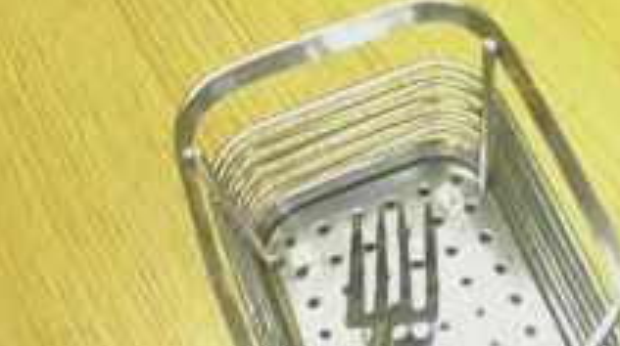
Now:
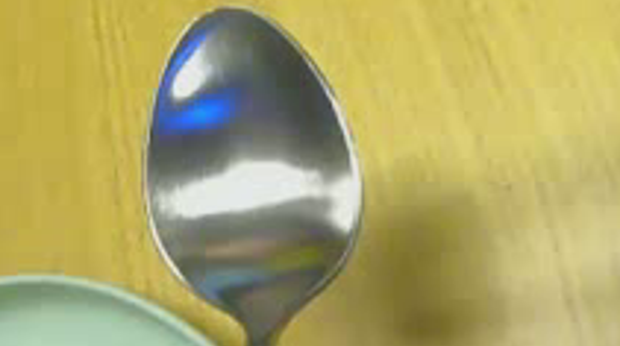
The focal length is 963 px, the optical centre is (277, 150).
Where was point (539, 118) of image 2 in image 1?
out of view
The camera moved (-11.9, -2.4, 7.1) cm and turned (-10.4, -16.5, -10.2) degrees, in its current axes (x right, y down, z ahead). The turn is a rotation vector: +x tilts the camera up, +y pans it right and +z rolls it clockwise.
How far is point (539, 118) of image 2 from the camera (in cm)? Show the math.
In image 1: out of view, so can't triangulate
Depth by eye: about 28.1 cm
